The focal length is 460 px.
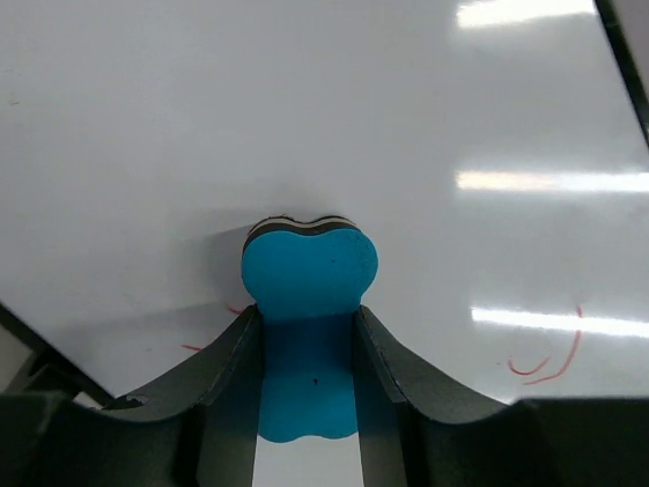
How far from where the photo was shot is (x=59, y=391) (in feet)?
0.439

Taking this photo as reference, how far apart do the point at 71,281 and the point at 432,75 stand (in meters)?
0.126

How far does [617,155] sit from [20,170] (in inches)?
7.48

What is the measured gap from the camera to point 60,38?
0.118 meters

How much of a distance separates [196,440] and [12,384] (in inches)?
4.93

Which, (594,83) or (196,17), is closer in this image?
(196,17)

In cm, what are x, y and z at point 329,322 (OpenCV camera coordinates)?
(0.1, 2.4, 13.7)

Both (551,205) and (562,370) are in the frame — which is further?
(562,370)

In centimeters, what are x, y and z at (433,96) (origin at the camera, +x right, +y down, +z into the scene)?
(3.3, -4.5, 14.2)

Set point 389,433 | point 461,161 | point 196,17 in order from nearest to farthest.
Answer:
point 389,433, point 196,17, point 461,161

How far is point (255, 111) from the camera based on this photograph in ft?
0.435

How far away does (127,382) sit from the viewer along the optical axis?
14.5 centimetres

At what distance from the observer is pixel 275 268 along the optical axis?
0.131m

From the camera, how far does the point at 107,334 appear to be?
140 mm

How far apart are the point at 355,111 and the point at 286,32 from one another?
1.16 inches

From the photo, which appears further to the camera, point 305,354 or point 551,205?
point 551,205

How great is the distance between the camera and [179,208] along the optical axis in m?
0.135

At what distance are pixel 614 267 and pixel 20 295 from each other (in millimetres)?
205

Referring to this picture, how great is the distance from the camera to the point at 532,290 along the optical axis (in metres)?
0.168

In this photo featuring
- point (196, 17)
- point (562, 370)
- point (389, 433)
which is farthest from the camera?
point (562, 370)

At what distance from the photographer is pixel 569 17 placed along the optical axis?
14.4 centimetres

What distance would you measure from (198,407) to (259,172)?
8.4cm

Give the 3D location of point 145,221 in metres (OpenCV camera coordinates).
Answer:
(-0.054, -0.007, 0.134)
